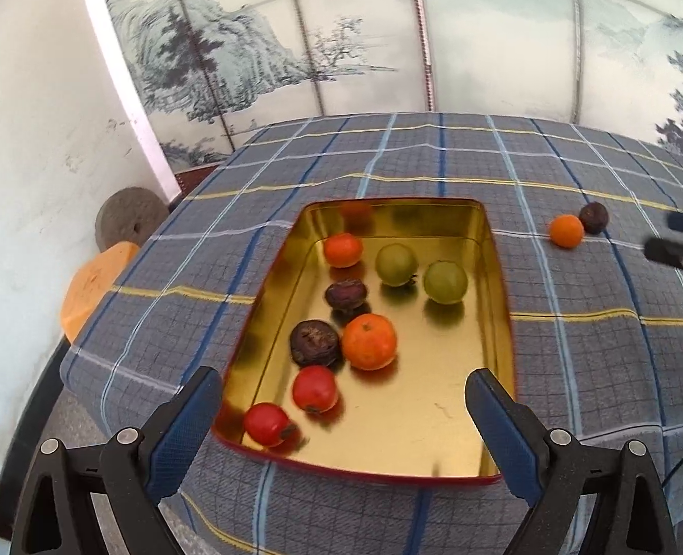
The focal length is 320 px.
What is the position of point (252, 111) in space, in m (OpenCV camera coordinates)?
(-0.399, -0.742, 1.223)

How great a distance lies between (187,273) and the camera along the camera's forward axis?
34.8cm

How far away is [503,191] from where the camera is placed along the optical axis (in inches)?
13.84

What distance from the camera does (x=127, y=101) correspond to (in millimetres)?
1213

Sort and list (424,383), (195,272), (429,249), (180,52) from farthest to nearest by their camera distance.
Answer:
1. (180,52)
2. (195,272)
3. (429,249)
4. (424,383)

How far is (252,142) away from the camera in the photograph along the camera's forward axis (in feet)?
2.168

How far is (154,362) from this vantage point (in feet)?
0.858

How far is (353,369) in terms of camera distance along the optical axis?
0.226 m

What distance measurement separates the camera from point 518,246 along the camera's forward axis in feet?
0.921

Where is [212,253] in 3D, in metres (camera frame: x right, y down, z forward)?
(-0.160, -0.030, 0.365)

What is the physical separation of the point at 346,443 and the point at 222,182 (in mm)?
492

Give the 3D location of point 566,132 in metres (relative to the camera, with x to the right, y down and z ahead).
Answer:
(0.465, -0.302, 0.475)

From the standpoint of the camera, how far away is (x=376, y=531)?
144 mm

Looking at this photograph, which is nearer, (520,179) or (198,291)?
(198,291)

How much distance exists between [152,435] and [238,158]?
0.632 m

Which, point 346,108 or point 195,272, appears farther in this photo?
point 346,108

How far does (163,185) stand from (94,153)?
0.525m

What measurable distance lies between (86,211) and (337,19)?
1415 mm

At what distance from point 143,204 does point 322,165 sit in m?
1.393

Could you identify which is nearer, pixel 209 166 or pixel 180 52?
pixel 180 52

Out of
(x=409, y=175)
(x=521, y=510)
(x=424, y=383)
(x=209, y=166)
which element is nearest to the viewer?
(x=521, y=510)

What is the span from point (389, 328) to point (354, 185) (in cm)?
25.0

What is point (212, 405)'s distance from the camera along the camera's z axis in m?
0.094
